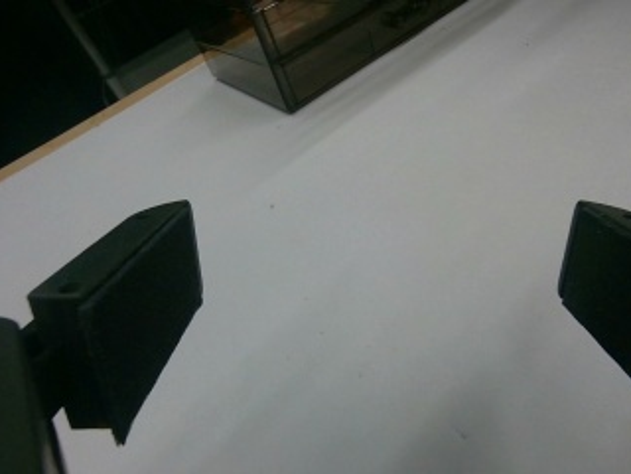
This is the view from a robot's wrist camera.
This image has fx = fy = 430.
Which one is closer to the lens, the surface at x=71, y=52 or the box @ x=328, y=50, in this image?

The box @ x=328, y=50.

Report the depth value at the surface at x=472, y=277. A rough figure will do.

Roughly 6 inches.

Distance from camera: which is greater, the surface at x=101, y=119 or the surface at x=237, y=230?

The surface at x=101, y=119.

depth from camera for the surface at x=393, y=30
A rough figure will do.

Roughly 12 inches.

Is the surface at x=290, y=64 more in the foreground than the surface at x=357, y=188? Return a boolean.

False

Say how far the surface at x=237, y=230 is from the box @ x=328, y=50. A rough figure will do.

Roughly 6 inches.

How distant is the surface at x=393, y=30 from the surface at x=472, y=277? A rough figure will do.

Roughly 9 inches.

